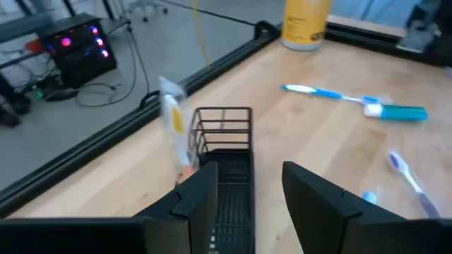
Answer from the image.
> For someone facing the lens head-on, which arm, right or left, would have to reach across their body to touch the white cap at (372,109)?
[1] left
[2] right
[2]
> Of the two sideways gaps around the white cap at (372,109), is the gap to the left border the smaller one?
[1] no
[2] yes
[1]
